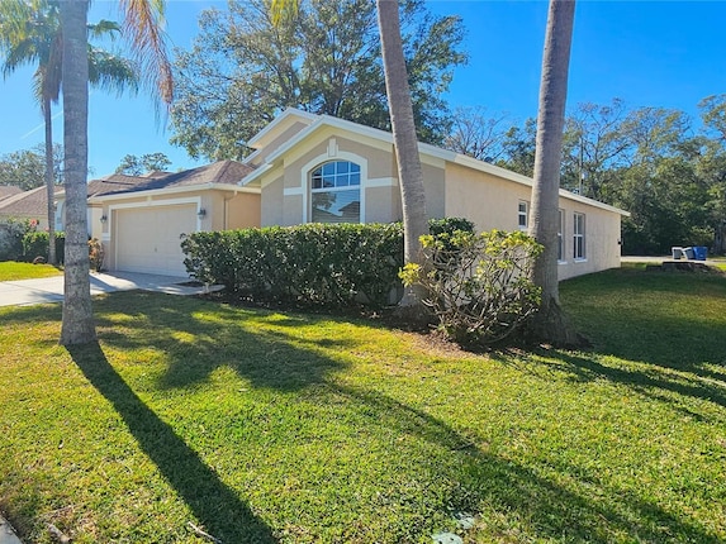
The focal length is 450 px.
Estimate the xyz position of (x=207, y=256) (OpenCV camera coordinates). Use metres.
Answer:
(-4.12, -0.42, 11.94)

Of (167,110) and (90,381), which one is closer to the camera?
(90,381)

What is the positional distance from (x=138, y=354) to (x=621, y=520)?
5.74m

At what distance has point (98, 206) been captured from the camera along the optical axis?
860 inches

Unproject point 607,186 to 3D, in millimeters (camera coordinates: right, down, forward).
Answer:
(21490, -7519, 39814)

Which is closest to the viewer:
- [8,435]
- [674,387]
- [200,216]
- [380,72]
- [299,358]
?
[8,435]

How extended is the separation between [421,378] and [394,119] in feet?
15.0

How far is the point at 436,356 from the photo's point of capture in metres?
6.12

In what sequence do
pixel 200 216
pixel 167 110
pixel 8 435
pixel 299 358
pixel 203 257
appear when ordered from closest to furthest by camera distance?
pixel 8 435, pixel 299 358, pixel 167 110, pixel 203 257, pixel 200 216

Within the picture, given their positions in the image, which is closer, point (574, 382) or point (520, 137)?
point (574, 382)

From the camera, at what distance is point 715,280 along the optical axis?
16.1 metres

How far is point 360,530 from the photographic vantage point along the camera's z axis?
8.36 ft

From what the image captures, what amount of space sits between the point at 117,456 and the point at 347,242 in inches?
241

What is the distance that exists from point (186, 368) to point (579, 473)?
4.37 m

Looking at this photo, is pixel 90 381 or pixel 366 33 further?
pixel 366 33

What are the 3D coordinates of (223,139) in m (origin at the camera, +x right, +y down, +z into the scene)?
(-7.74, -7.35, 25.10)

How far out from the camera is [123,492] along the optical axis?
2935mm

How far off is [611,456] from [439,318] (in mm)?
4268

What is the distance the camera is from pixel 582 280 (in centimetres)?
1614

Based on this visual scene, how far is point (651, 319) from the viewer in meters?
8.87

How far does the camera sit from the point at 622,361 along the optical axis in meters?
5.91

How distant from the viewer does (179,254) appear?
1611cm

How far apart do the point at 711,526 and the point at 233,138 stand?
2579 cm
